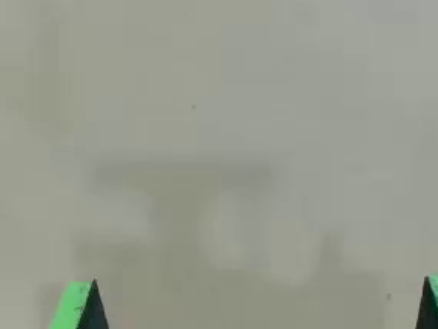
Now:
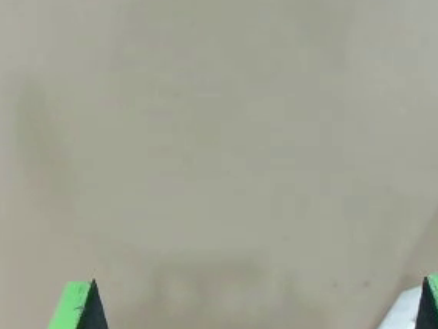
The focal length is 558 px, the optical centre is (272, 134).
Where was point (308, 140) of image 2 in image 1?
[337, 45]
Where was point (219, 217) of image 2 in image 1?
[184, 188]
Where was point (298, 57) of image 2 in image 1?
out of view
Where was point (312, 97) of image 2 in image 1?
out of view
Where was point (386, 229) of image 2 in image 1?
out of view
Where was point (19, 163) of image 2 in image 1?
out of view
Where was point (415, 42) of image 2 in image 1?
out of view
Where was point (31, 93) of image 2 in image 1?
out of view
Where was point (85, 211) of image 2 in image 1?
out of view
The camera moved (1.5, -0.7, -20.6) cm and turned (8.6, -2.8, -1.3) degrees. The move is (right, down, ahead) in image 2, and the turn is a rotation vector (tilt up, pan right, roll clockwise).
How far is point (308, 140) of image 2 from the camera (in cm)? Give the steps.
Same point in image 1: (337, 45)
Lens distortion: small
Without the rotation = (337, 45) rotated by (-8.6, 2.8, 1.3) degrees = (365, 131)
Parallax in x = 365 - 308 = 57 px
Pixels from centre = 365 - 272 = 93 px
Depth = (focal length * move right - pixels from centre * move ahead) / parallax = (558 * 1.5 - 93 * (-20.6)) / 57 = (837 - (-1915.8)) / 57 = 2752.8 / 57 = 48.3 cm
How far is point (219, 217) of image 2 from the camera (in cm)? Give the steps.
Same point in image 1: (184, 188)
Lens distortion: small
Without the rotation = (184, 188) rotated by (-8.6, 2.8, 1.3) degrees = (208, 272)
Parallax in y = 272 - 217 = 55 px
Pixels from centre = 272 - 134 = 138 px
Depth = (focal length * move down - pixels from centre * move ahead) / parallax = (558 * (-0.7) - 138 * (-20.6)) / 55 = (-390.6 - (-2842.8)) / 55 = 2452.2 / 55 = 44.6 cm
